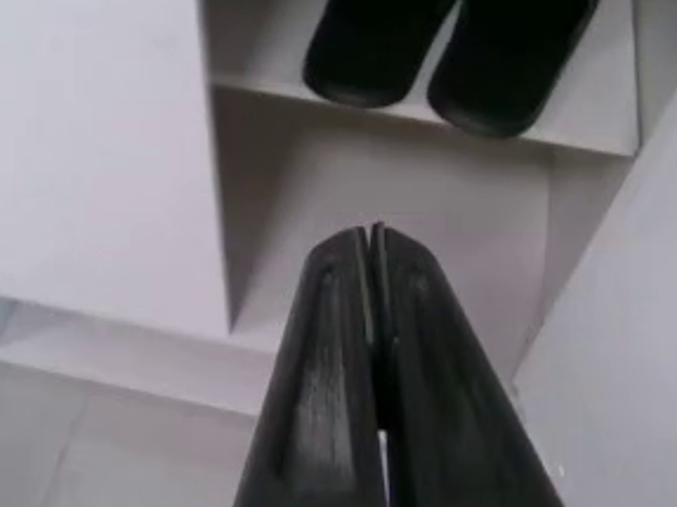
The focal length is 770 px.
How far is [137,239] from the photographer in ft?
2.145

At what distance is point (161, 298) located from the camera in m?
0.726

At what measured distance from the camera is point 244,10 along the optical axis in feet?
1.990

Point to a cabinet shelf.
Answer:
(376, 109)

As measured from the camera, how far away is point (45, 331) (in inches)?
33.75
